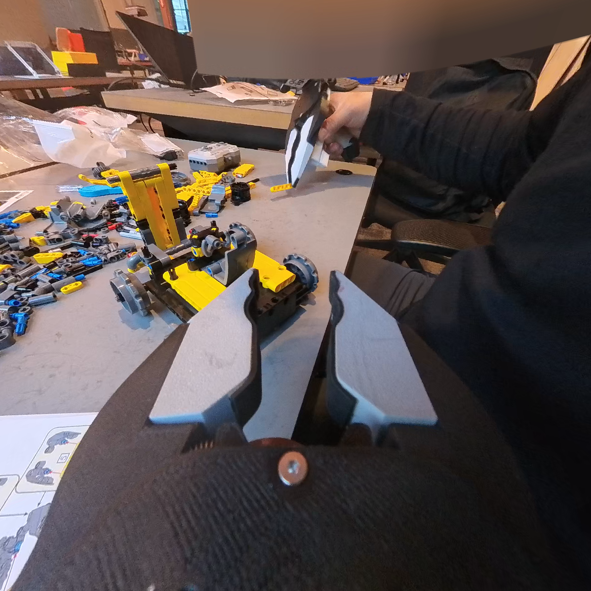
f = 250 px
Nearer to camera: point (340,174), or the yellow truck located at (204,271)?
Answer:
Comparing how far point (340,174) and the yellow truck located at (204,271) are from the camera, the nearer is the yellow truck located at (204,271).
does point (315,263) exceed 40 centimetres in distance from the camera
Answer:
No
distance from camera to point (279,449)?
Answer:
The estimated depth of point (279,449) from the camera is 5.3 centimetres.
Report the point-to-point distance between point (185,418) and the yellow truck located at (204,271).
Answer:
The direct distance between point (185,418) and the yellow truck located at (204,271) works out to 14.2 centimetres.
Find the real distance, not the image one, between point (245,189) and point (279,449).
Answer:
The 3D distance between point (245,189) and point (279,449) comes to 38.0 centimetres.
Does the camera see point (320,223) from a shorter distance than point (185,418)?
Answer:
No
